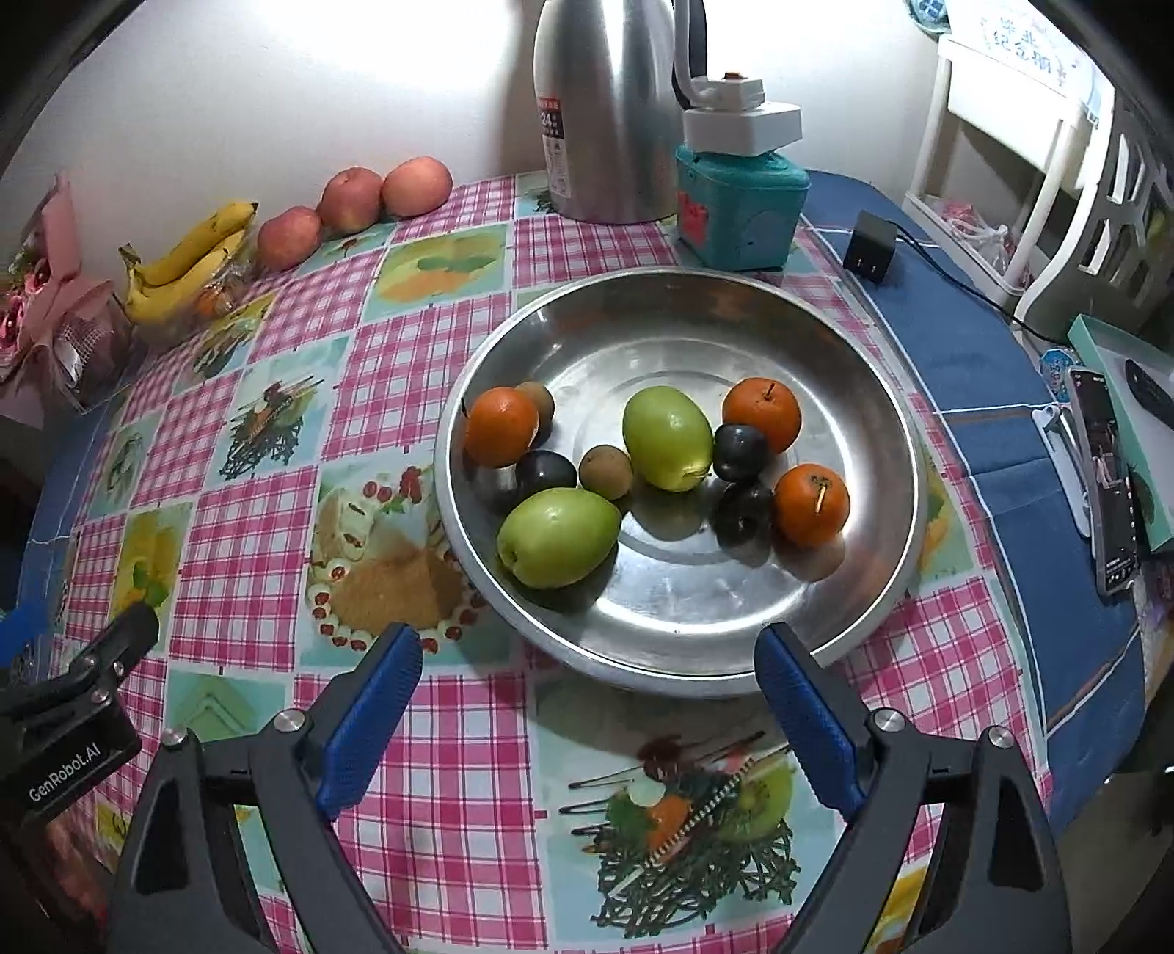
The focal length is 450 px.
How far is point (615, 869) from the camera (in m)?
0.127
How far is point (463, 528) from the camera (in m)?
0.173
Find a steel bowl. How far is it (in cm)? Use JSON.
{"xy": [670, 617], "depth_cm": 18.2}
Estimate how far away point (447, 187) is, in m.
0.362
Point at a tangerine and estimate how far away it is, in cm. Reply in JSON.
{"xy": [760, 402], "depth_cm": 18.9}
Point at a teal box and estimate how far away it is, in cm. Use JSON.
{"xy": [739, 207], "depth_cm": 23.0}
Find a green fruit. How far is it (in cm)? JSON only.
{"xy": [666, 428], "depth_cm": 18.2}
